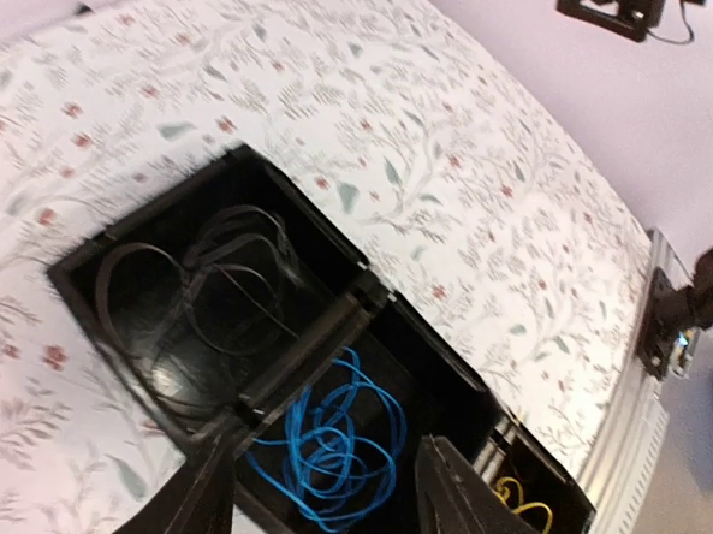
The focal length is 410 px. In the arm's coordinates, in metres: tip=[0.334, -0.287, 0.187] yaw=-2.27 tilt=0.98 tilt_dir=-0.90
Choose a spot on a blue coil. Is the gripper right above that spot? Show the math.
Blue coil: at (332, 464)
Going straight down, the gripper lands at: (249, 455)
Error right in the picture ~ 0.056 m
Error up in the picture ~ -0.006 m
Picture right, in the arm's axes = (cos(yaw), sin(yaw)) = (cos(-2.27), sin(-2.27)) = (-0.644, -0.765)
Picture up, in the arm's axes = (-sin(yaw), cos(yaw)) = (0.765, -0.644)
Move = error right * picture right + error up * picture up = 0.056 * (-0.644, -0.765) + (-0.006) * (0.765, -0.644) = (-0.041, -0.039) m
Target = tip + move = (0.334, -0.287) + (-0.041, -0.039) = (0.293, -0.326) m
Distance to move = sqrt((-0.041)**2 + (-0.039)**2) = 0.057 m
Lined up (within 0.02 m)? 0.057 >= 0.02, so no
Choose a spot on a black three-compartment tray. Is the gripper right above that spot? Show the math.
Black three-compartment tray: at (337, 306)
Going straight down, the gripper lands at: (249, 455)
Error right in the picture ~ 0.034 m
Error up in the picture ~ 0.078 m
Picture right, in the arm's axes = (cos(yaw), sin(yaw)) = (cos(-2.27), sin(-2.27)) = (-0.644, -0.765)
Picture up, in the arm's axes = (-sin(yaw), cos(yaw)) = (0.765, -0.644)
Move = error right * picture right + error up * picture up = 0.034 * (-0.644, -0.765) + 0.078 * (0.765, -0.644) = (0.038, -0.076) m
Target = tip + move = (0.334, -0.287) + (0.038, -0.076) = (0.372, -0.363) m
Distance to move = sqrt(0.038**2 + (-0.076)**2) = 0.085 m
Lined up (within 0.02 m)? 0.085 >= 0.02, so no
